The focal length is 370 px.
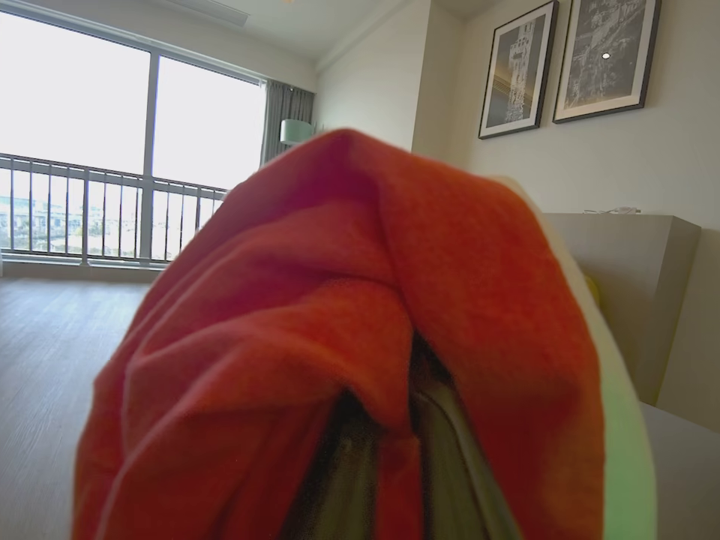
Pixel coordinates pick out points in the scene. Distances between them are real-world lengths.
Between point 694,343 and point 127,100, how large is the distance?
3993mm

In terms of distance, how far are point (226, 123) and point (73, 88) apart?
1.123 metres

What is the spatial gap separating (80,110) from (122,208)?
79.8 centimetres

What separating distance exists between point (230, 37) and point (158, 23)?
535 millimetres

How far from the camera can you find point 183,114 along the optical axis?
10.985 ft

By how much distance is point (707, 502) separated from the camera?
479mm

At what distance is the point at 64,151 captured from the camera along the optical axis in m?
3.030

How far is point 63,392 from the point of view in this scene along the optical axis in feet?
4.437

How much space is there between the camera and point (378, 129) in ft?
8.444

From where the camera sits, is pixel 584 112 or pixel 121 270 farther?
pixel 121 270

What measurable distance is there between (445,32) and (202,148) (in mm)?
2293

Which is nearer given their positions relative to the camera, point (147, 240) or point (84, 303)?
point (84, 303)

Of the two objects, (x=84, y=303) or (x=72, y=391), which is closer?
(x=72, y=391)

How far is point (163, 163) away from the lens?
3330 mm

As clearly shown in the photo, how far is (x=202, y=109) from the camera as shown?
11.153ft

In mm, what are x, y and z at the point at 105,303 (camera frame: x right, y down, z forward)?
(-1595, 211, 2476)

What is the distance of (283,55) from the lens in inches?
134.88

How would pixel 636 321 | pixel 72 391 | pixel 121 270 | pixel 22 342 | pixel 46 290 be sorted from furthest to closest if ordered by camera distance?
pixel 121 270 > pixel 46 290 > pixel 22 342 > pixel 72 391 > pixel 636 321

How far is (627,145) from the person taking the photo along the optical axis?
1.398 m

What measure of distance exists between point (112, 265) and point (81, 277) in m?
0.224

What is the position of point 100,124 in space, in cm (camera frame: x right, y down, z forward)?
(-206.2, -116.2, 310.5)

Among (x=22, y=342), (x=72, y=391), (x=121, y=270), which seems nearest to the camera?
(x=72, y=391)

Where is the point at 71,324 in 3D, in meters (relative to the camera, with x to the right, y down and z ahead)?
(-1.474, 0.280, 2.021)
